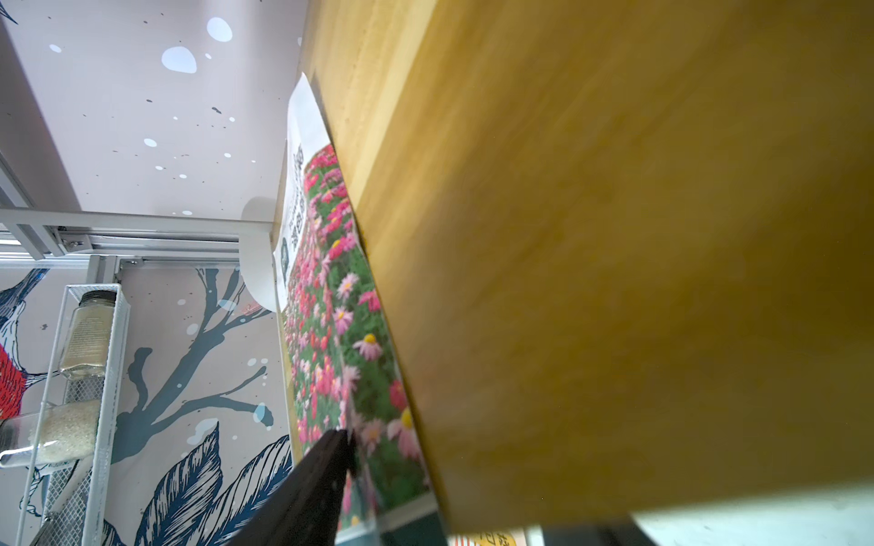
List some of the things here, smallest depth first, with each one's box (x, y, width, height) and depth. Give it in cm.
1. white wire basket: [15, 283, 115, 263]; 35.6 cm
2. glass jar: [60, 290, 57, 89]; 39.1 cm

